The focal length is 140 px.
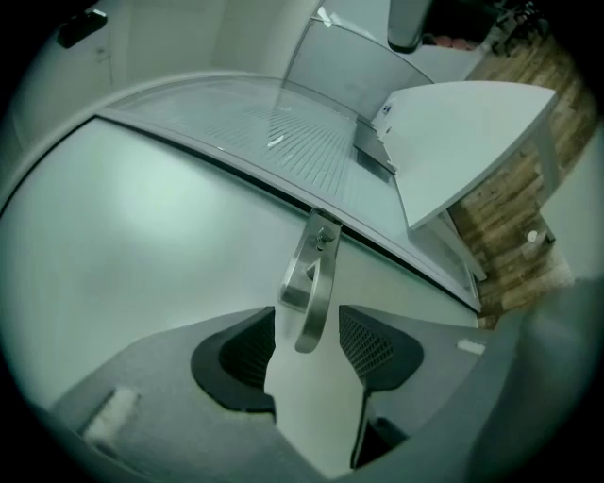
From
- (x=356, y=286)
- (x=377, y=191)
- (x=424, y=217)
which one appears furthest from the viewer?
(x=377, y=191)

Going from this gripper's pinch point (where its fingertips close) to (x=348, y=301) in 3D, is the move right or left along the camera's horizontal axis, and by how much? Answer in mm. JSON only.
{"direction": "right", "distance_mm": 69}

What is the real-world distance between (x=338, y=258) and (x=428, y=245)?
0.415m

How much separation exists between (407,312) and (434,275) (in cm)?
19.1

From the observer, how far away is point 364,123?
1.117m

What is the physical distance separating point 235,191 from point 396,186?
647mm

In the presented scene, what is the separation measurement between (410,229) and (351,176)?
268 mm

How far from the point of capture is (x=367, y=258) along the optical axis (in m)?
0.291

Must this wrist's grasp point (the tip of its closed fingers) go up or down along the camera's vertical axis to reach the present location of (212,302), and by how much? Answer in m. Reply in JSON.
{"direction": "down", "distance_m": 0.025}

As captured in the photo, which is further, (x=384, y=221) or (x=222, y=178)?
(x=384, y=221)

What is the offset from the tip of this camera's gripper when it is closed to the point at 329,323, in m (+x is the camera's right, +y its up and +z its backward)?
(0.032, -0.073, -0.084)

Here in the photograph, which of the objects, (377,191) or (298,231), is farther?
(377,191)

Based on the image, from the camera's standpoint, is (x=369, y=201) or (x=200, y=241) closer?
(x=200, y=241)

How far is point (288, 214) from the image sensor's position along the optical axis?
10.53 inches

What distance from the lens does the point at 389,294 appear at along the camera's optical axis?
0.264 meters

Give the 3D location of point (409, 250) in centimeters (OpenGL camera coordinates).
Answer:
(28.0, -3.0, -32.7)

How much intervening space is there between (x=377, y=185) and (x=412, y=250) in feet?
0.950

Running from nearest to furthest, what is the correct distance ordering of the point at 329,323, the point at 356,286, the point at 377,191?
the point at 329,323
the point at 356,286
the point at 377,191

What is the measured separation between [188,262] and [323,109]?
137.0cm

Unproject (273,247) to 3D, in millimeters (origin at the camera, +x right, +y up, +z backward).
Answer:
(-47, -13, -222)

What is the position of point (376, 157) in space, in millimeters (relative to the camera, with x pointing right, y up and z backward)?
(315, 357, -527)

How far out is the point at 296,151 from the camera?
15.75 inches

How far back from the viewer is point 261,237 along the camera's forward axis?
0.223 metres

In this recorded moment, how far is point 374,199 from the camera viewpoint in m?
0.427

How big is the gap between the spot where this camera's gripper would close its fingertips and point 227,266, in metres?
0.134

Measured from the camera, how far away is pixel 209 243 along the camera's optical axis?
185 mm

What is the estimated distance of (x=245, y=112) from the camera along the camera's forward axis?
0.448m
